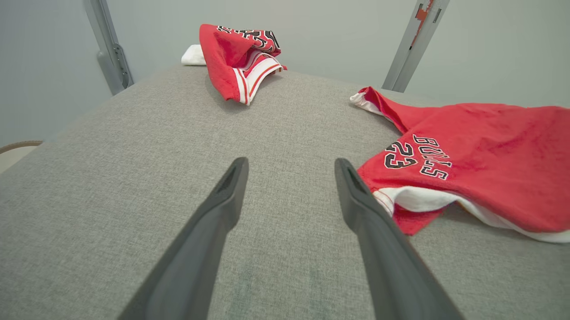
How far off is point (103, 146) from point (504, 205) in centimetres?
38.3

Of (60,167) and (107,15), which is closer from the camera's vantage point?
(60,167)

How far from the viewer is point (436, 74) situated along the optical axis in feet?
2.19

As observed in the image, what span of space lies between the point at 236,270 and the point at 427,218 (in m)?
0.16

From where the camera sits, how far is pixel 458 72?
0.65m

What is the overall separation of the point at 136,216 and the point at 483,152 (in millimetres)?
342

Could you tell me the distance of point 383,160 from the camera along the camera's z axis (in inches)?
8.31

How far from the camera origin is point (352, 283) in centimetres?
15.3

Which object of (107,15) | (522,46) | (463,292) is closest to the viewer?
(463,292)

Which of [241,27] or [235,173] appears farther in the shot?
[241,27]

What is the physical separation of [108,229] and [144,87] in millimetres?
252

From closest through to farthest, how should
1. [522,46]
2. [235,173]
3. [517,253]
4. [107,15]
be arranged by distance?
1. [235,173]
2. [517,253]
3. [522,46]
4. [107,15]

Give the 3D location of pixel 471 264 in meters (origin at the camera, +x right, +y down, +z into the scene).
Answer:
(0.148, 0.092, 0.168)

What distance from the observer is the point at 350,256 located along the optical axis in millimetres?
165

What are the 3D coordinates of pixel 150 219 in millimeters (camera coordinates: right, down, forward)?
(-108, 55, 171)

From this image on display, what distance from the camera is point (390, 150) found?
0.22 m

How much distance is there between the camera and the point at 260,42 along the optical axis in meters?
0.36

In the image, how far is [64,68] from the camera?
0.60m

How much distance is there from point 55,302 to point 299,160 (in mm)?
213

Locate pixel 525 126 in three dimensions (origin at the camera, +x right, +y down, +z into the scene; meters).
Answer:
(0.275, -0.028, 0.241)

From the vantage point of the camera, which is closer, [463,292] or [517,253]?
[463,292]

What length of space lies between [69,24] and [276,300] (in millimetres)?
881

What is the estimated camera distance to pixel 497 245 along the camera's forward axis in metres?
0.18
